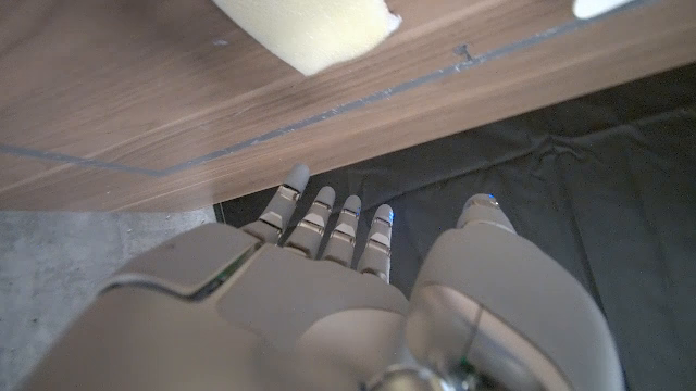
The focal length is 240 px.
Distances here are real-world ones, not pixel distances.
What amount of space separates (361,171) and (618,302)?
0.531m

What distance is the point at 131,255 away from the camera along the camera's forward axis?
0.490m

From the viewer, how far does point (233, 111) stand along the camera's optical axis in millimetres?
241

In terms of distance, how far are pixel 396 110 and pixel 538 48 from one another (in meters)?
0.163

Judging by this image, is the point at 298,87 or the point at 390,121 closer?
the point at 298,87

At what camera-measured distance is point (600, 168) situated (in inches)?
17.54

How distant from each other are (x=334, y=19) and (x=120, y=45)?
0.426 ft

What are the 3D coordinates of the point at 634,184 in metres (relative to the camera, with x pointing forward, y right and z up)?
(0.433, 0.505, 0.033)

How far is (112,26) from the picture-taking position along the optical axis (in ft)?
0.441

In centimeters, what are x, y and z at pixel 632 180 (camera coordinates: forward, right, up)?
(43.4, 50.2, 3.9)

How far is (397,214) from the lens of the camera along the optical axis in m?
0.540

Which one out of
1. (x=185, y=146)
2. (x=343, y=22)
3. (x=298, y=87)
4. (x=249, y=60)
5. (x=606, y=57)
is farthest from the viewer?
(x=606, y=57)

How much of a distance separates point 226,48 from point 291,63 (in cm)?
4.4

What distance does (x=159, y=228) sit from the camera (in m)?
0.557

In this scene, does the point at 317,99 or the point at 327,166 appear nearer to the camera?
the point at 317,99

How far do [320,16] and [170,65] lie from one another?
11.3 centimetres

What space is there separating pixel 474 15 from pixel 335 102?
0.145 meters

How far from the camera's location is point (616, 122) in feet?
1.448

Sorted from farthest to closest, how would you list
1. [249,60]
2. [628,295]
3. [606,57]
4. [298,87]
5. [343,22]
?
[628,295]
[606,57]
[298,87]
[249,60]
[343,22]

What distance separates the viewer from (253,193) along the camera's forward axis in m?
0.626

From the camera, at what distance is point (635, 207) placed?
1.418 feet

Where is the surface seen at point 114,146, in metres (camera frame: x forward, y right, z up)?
(0.250, -0.246, 0.055)

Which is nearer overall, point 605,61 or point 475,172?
point 605,61
